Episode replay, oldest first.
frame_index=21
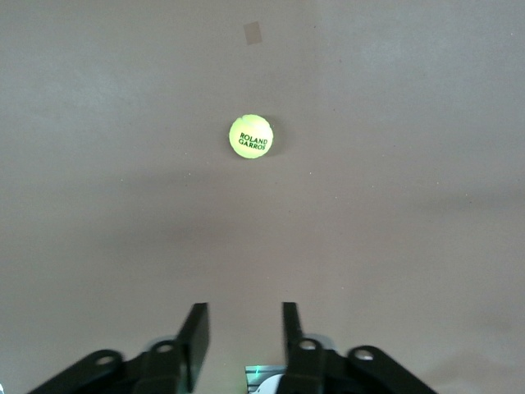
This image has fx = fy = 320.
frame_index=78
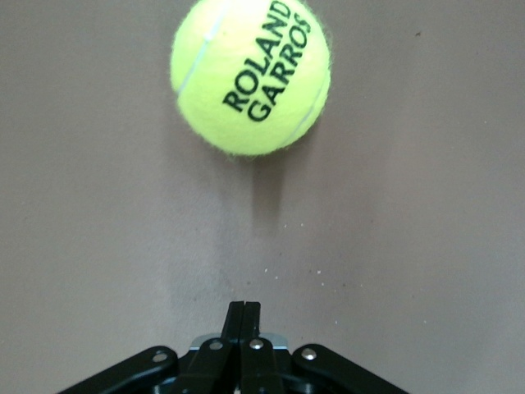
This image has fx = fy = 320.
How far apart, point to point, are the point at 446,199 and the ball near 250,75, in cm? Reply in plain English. Close to 15.8 cm.
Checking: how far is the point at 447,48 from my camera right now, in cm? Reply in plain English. Close to 17.0 cm.
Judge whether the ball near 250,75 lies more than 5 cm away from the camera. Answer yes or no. yes
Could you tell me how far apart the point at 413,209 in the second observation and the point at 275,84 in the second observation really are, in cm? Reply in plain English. Around 13.8 cm.
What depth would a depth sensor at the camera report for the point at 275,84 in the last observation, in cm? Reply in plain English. I'd estimate 11.3 cm.
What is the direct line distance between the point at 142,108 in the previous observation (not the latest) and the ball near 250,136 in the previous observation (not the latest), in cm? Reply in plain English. Around 20.3 cm.
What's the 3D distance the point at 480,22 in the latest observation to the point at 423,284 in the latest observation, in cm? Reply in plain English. I'd say 16.5 cm.
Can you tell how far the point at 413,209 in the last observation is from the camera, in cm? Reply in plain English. Maybe 20.4 cm.
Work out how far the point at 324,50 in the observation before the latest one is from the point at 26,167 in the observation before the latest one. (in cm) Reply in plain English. The distance is about 56.5 cm.
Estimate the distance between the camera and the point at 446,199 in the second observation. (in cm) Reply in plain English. It's about 20.3 cm away.
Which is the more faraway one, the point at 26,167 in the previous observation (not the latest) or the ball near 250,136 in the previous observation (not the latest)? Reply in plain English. Farther: the point at 26,167 in the previous observation (not the latest)
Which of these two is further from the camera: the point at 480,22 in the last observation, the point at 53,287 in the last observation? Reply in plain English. I think the point at 53,287 in the last observation.
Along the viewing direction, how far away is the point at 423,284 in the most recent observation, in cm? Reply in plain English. Somewhere near 22.6 cm.
